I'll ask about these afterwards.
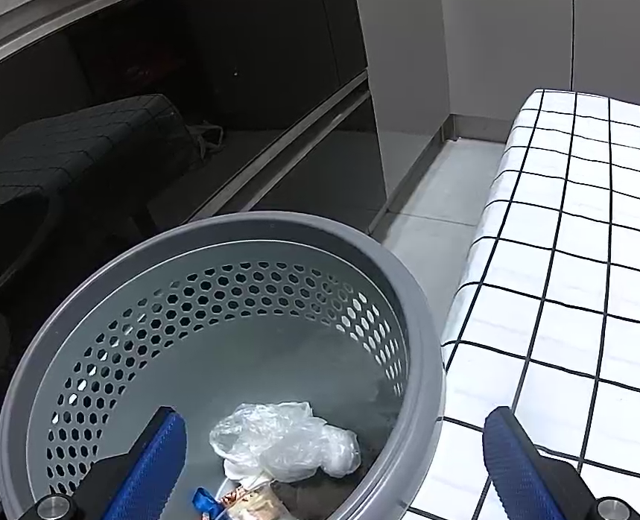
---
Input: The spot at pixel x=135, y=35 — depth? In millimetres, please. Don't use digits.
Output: Three hundred sixty-eight millimetres.
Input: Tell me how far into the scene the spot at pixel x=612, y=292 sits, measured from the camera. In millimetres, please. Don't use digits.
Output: Two hundred thirty-three millimetres.
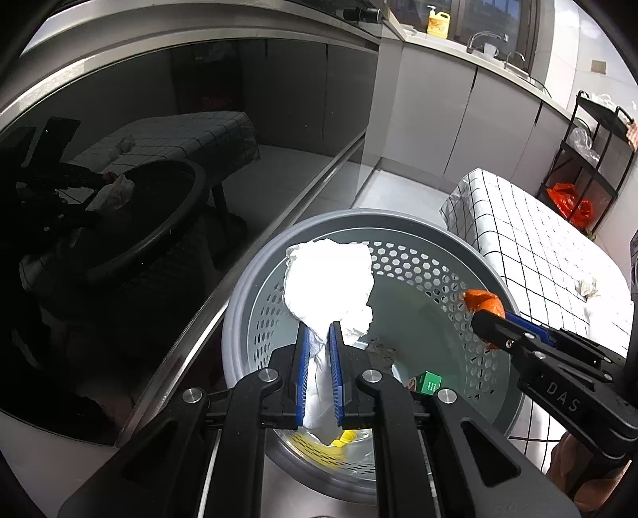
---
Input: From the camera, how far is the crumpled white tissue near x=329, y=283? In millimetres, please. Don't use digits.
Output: One hundred twenty-six millimetres.
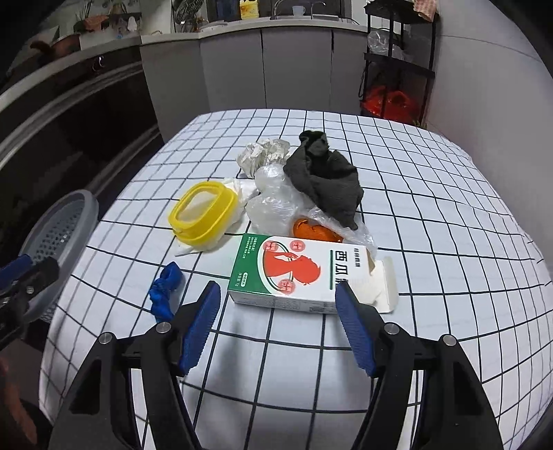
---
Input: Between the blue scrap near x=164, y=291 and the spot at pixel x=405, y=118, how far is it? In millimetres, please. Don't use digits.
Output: Nine hundred thirty-eight millimetres.
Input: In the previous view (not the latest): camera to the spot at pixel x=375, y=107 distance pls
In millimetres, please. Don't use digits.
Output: Six hundred sixty-eight millimetres.
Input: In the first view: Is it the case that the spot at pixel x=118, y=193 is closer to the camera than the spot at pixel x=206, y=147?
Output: Yes.
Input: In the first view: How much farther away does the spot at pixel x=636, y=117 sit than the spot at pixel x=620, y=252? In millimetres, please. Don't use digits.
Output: One hundred twenty-nine millimetres.
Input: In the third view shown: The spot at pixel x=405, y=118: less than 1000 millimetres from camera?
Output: Yes.
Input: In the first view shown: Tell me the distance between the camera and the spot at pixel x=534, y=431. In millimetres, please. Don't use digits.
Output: One hundred eighty-one millimetres.
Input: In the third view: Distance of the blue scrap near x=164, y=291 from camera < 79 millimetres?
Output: No.
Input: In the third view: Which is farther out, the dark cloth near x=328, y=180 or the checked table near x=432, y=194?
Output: The checked table.
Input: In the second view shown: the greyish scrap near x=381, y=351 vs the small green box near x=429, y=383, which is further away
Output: The greyish scrap.
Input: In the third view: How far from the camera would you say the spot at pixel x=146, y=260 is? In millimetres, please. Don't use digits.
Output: One hundred eighty-eight millimetres.
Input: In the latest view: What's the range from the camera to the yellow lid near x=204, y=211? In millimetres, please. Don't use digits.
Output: One hundred ninety millimetres.
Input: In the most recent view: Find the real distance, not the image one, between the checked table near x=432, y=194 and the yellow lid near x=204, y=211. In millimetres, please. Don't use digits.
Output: Two hundred ninety-two millimetres.
